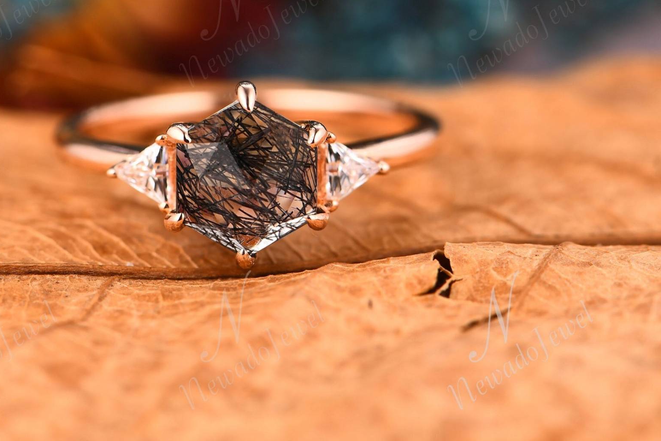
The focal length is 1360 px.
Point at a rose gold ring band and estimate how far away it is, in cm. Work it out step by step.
Location: (287, 101)
Edge pixels: (60, 126), (436, 120)
Span in the image = √((436 - 60)² + (126 - 120)²) = 376 px
True span ≈ 2.3 cm
Distance = focal length · true span / span in the image = 1360 · 2.3 / 376 = 8.3 cm
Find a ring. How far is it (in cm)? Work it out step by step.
Location: (246, 158)
Edge pixels: (70, 158), (428, 150)
Span in the image = √((428 - 70)² + (158 - 150)²) = 358 px
True span ≈ 1.7 cm
Distance = focal length · true span / span in the image = 1360 · 1.7 / 358 = 6.5 cm
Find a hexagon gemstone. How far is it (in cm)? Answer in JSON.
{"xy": [246, 178], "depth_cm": 6.4}
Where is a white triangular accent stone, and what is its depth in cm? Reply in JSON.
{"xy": [147, 173], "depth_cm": 6.6}
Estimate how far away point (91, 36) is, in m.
0.097
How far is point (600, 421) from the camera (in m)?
0.050
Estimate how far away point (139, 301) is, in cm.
5.9
